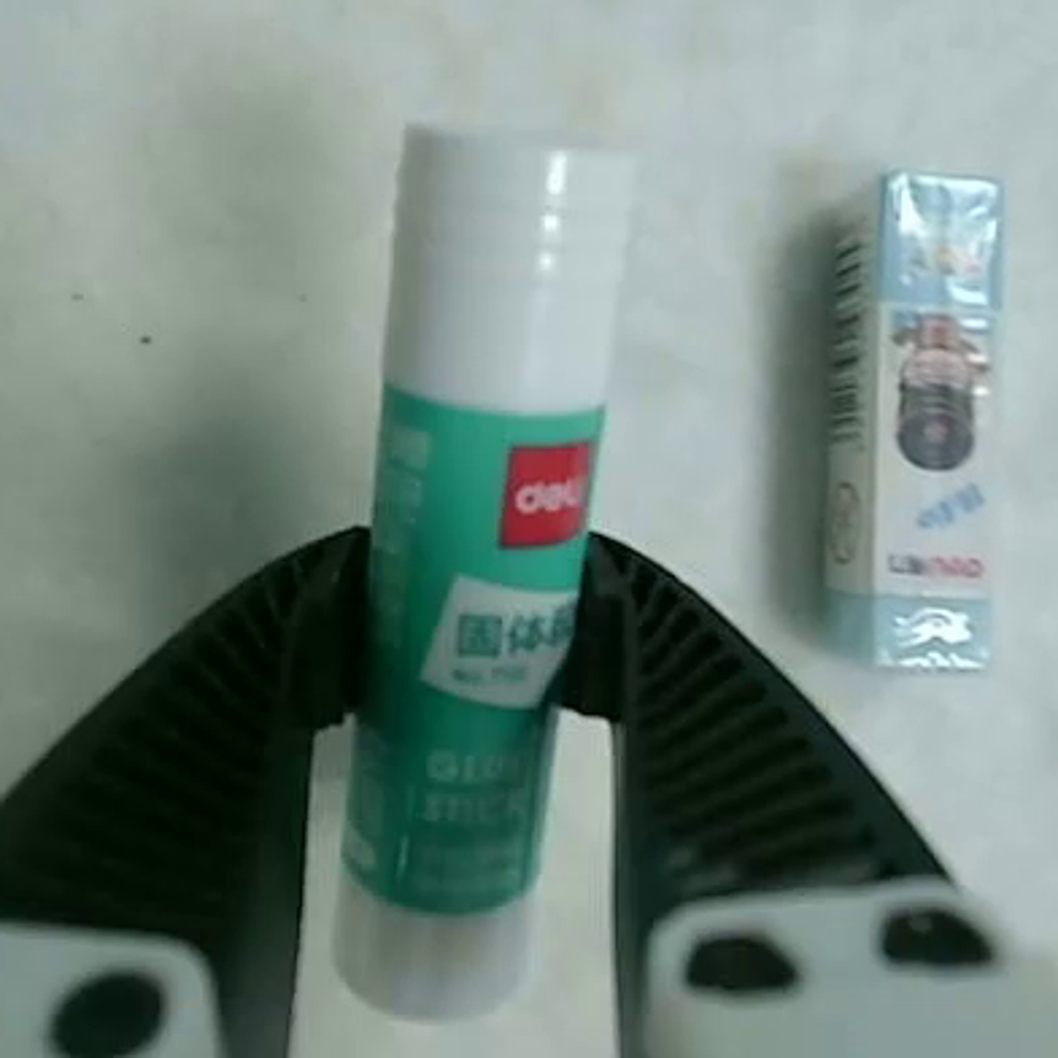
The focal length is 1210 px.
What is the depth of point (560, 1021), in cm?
14.8
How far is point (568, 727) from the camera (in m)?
0.153
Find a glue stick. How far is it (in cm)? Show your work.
Position in the image: (492, 438)
Edge pixels: (368, 569), (578, 587)
Span in the image = √((578 − 368)² + (587 − 569)²) = 211 px
True span ≈ 2.0 cm
Distance = focal length × true span ÷ span in the image = 1210 × 2.0 ÷ 211 = 11.5 cm
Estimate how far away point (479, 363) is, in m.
0.108
